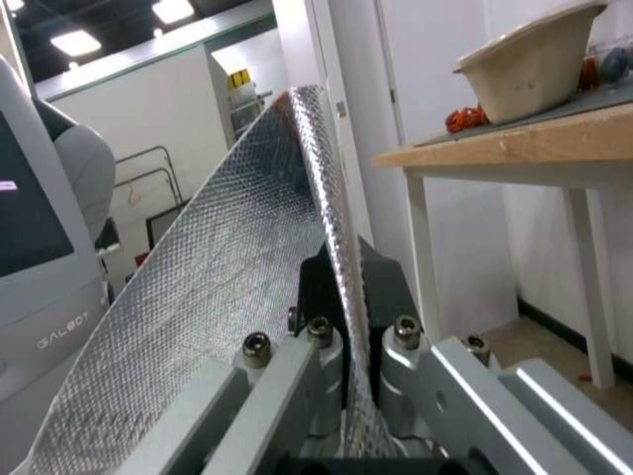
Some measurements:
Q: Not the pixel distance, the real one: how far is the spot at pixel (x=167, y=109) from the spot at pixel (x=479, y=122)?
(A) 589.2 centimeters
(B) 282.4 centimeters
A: B
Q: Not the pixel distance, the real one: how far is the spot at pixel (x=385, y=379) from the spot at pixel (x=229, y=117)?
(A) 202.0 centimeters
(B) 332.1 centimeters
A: B
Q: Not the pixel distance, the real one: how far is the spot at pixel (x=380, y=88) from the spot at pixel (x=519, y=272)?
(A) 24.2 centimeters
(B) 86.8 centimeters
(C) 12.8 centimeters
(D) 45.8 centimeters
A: B
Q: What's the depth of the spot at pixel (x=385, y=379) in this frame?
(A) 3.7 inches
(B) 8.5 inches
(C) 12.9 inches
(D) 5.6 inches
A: A
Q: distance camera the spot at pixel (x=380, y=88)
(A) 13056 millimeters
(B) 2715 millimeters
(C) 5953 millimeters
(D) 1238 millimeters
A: D
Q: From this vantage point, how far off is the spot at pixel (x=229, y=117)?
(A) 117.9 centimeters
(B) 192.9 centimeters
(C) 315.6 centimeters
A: C
